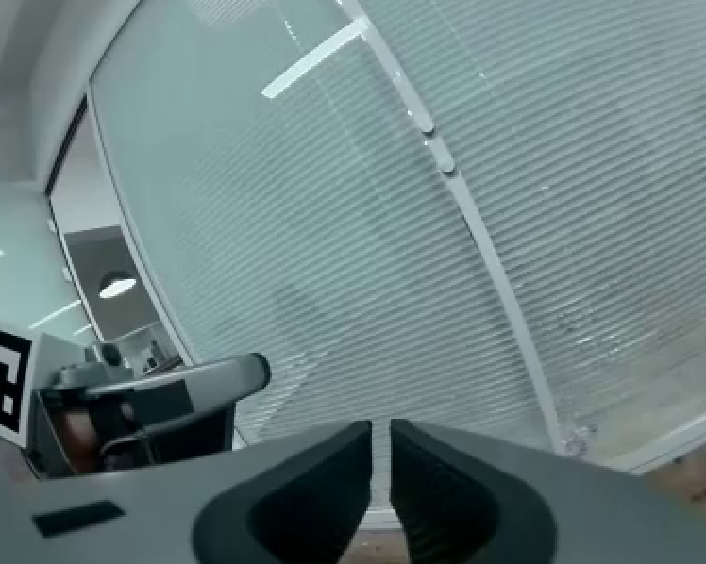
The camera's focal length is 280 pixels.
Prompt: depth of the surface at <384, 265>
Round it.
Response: Approximately 0.73 metres.

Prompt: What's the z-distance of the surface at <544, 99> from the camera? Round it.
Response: Roughly 0.50 metres.

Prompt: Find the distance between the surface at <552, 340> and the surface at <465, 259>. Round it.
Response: About 0.31 metres, straight-line.

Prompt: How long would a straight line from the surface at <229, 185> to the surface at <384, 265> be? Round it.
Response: Looks like 0.53 metres.

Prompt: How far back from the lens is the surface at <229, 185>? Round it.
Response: That's 0.82 metres.

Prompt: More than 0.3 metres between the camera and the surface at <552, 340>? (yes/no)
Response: Yes

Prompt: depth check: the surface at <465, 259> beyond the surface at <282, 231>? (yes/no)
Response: No

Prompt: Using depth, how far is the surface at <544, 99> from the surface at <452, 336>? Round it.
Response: Looks like 0.62 metres.

